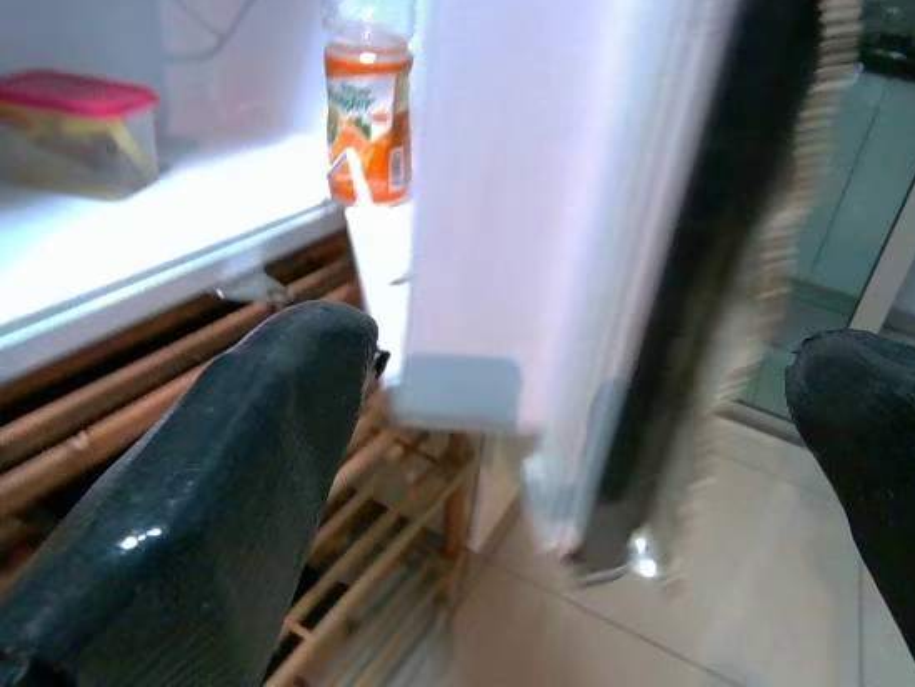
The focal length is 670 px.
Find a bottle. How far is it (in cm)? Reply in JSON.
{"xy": [370, 52], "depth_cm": 41.3}
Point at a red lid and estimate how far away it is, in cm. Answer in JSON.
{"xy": [80, 94], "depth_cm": 44.1}
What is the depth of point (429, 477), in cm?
81.2
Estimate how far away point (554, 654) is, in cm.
90.1
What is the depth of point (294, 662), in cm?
61.0
